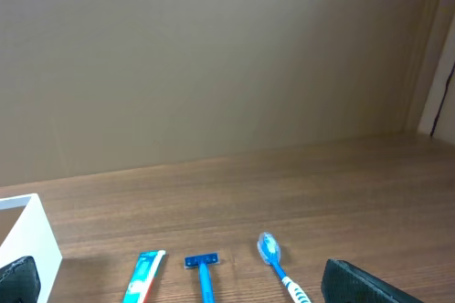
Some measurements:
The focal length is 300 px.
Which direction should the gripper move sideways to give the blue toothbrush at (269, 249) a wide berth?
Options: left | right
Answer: left
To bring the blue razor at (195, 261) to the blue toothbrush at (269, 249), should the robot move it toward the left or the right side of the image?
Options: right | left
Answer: right
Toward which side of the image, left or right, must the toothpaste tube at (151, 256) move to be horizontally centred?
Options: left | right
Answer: right
